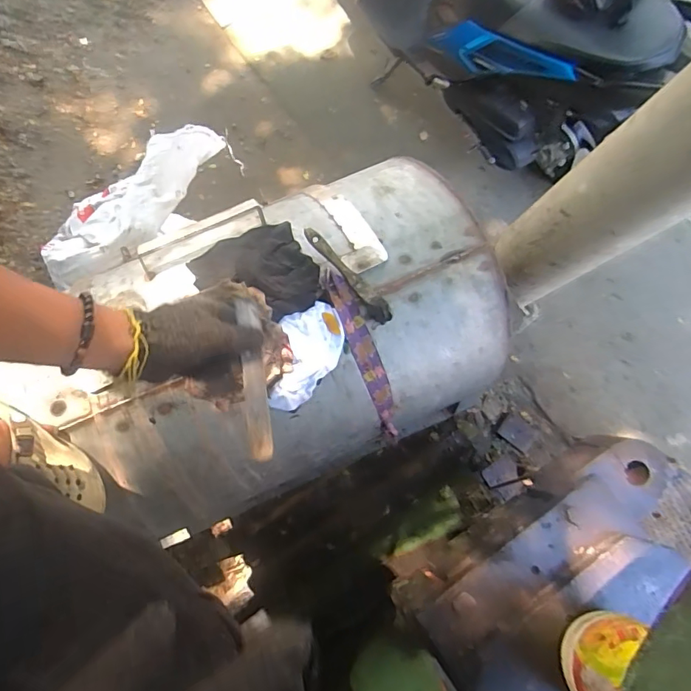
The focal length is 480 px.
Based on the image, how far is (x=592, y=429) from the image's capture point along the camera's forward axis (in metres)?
1.873

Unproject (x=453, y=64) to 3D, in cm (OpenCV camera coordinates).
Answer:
(37.8, -102.7, 179.0)

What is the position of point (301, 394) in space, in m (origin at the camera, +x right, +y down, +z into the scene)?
(-0.070, 0.071, 0.705)

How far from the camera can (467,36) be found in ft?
5.448

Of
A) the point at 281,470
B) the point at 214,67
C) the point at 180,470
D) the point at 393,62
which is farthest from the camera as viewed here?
the point at 214,67

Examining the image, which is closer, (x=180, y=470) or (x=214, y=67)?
(x=180, y=470)

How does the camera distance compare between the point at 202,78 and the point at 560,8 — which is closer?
the point at 560,8

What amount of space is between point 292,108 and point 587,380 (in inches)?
69.34

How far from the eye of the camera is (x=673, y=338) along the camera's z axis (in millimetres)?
2102

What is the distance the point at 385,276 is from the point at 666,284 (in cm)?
188.8

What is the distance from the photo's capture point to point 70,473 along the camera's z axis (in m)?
0.581

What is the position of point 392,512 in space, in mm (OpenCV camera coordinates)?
(128, 504, 1519)

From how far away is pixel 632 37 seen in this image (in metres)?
1.356

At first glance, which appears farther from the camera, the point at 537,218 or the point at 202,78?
the point at 202,78

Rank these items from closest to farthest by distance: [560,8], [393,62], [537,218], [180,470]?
[180,470] < [537,218] < [560,8] < [393,62]

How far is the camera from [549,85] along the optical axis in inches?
66.98

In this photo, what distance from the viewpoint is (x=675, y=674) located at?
0.302m

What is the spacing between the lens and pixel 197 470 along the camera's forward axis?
0.689m

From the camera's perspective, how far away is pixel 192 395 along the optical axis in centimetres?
65.9

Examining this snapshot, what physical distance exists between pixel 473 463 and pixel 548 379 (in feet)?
1.855

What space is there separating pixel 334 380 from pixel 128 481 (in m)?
0.332

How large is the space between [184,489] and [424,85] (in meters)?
1.847

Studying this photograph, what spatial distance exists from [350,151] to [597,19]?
1.083 m
